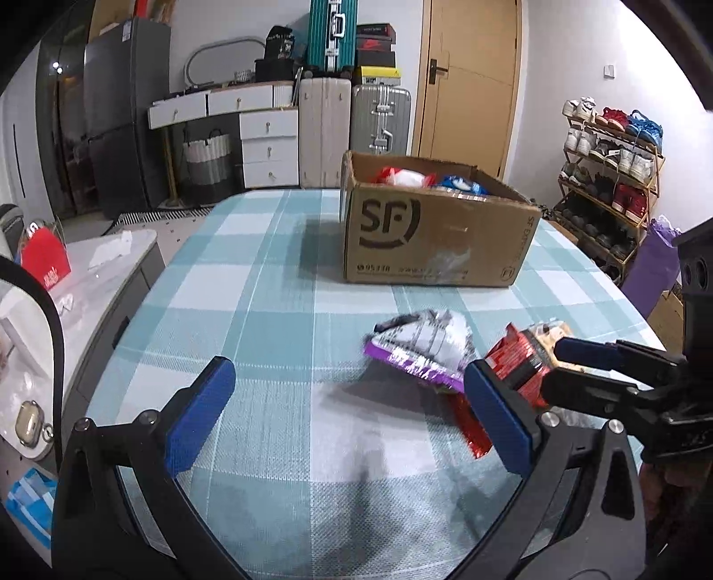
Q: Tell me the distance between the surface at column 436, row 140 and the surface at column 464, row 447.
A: 2.626 m
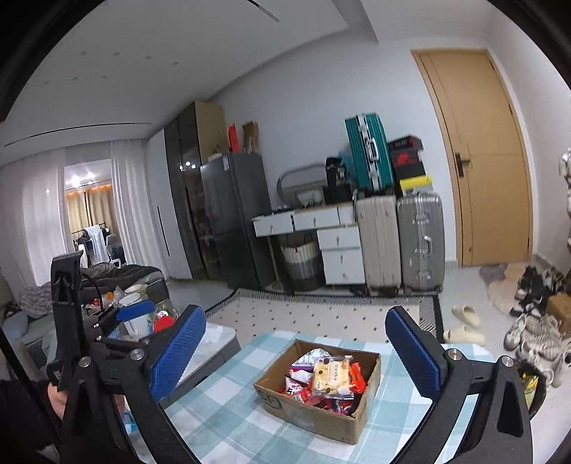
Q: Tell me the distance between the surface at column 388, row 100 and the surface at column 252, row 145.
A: 1.735 m
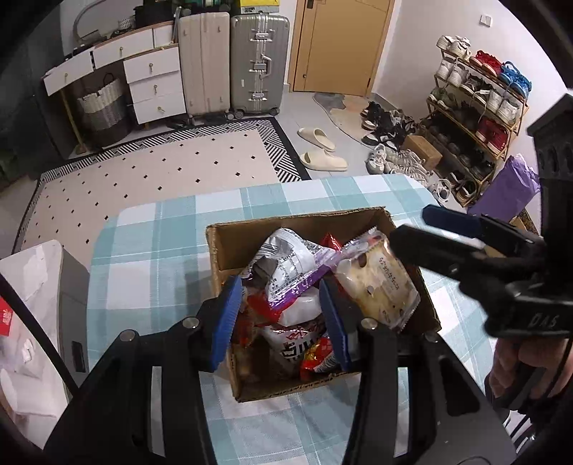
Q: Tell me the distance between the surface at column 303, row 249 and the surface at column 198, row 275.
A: 0.192 m
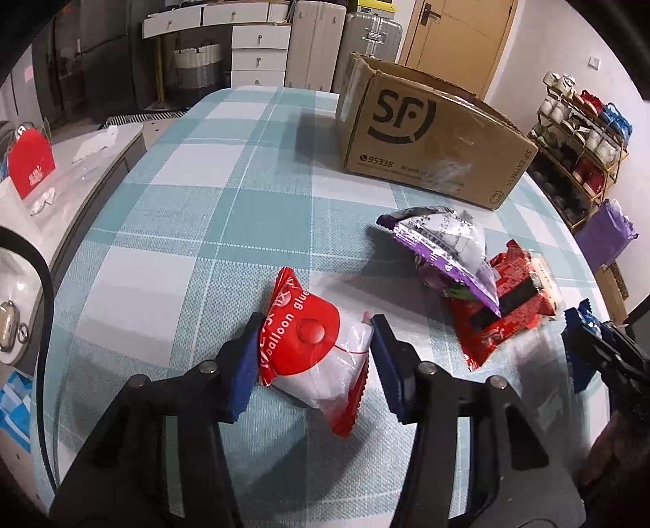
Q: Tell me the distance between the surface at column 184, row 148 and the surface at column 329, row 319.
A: 0.279 m
